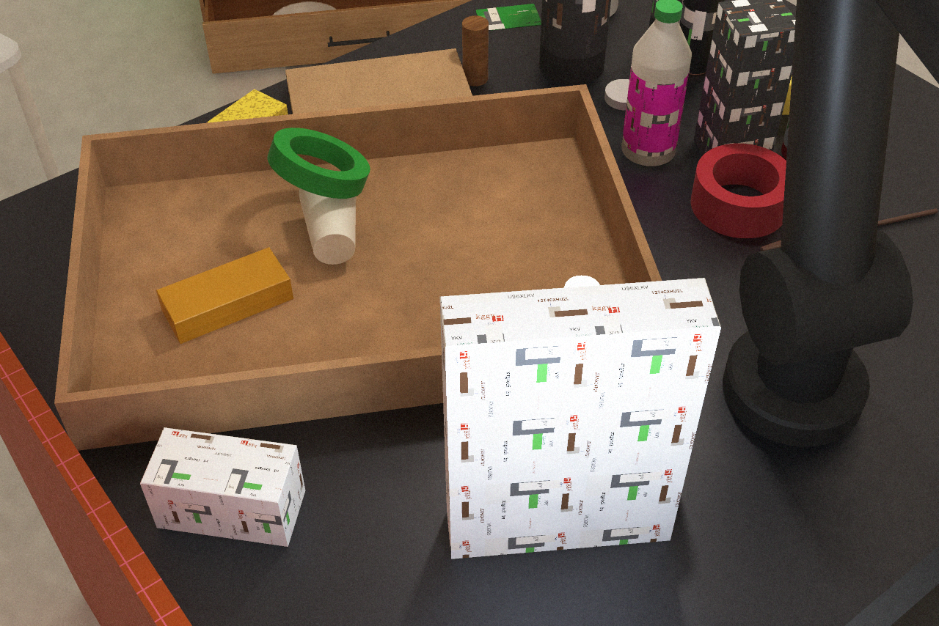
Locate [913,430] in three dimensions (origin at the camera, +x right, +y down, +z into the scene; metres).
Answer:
(0.439, 0.116, 1.130)

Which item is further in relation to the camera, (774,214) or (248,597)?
(774,214)

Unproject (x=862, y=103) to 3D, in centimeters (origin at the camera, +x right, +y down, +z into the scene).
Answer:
(31.5, -16.8, 91.5)

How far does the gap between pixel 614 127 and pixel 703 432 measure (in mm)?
484

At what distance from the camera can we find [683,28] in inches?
58.54

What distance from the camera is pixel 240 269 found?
123.4 cm

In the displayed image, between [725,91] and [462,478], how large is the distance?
0.62 metres

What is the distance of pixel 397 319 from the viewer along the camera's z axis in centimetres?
122.8

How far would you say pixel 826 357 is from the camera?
1.06 meters

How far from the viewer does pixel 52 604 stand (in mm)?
1934

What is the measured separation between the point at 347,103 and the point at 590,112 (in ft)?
1.03

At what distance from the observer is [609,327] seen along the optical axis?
0.83 meters

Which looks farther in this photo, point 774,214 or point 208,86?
point 208,86

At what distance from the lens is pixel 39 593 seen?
6.391 feet

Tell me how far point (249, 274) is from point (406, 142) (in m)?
0.29

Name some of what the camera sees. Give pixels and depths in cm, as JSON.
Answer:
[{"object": "block", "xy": [224, 295], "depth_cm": 120.8}, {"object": "bottle", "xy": [656, 89], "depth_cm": 131.9}]

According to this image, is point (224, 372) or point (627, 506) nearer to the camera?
point (627, 506)

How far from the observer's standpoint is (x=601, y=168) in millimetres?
1322
